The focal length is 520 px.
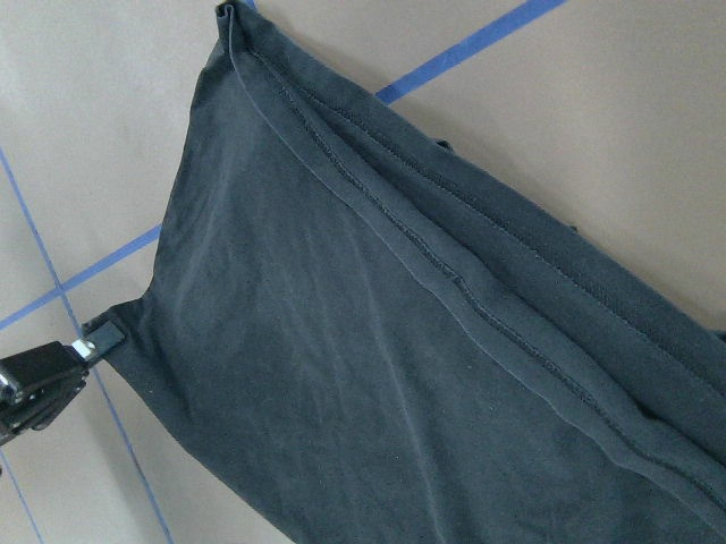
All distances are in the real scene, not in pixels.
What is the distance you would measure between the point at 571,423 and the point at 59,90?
1.679 feet

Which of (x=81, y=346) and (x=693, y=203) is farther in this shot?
(x=81, y=346)

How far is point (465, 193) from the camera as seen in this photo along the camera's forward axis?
297mm

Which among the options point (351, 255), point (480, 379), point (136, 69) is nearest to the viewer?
point (480, 379)

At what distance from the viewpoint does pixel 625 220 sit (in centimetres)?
25.8

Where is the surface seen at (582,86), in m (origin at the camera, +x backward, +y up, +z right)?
(-0.252, 0.089, 0.105)

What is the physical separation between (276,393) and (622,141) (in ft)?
1.019

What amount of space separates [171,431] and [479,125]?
16.26 inches

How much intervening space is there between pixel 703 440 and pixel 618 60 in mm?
193

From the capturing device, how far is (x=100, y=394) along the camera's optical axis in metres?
0.591

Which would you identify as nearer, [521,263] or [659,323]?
[659,323]

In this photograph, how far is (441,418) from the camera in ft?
1.136

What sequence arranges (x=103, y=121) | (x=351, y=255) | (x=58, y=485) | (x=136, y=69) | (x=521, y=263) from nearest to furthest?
(x=521, y=263) → (x=351, y=255) → (x=136, y=69) → (x=103, y=121) → (x=58, y=485)

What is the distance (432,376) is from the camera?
34.1cm

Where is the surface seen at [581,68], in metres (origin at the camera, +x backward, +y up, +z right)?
(-0.251, 0.097, 0.104)

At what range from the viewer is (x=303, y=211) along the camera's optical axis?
363 millimetres

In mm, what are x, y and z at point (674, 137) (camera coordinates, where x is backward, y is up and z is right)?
(-238, 60, 141)

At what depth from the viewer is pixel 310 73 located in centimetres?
33.2

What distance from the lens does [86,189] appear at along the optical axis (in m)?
0.505

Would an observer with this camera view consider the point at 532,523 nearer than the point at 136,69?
Yes

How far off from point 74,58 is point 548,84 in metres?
0.414

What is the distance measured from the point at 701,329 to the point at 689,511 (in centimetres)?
10.5

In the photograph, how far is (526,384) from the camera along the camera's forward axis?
0.307 metres
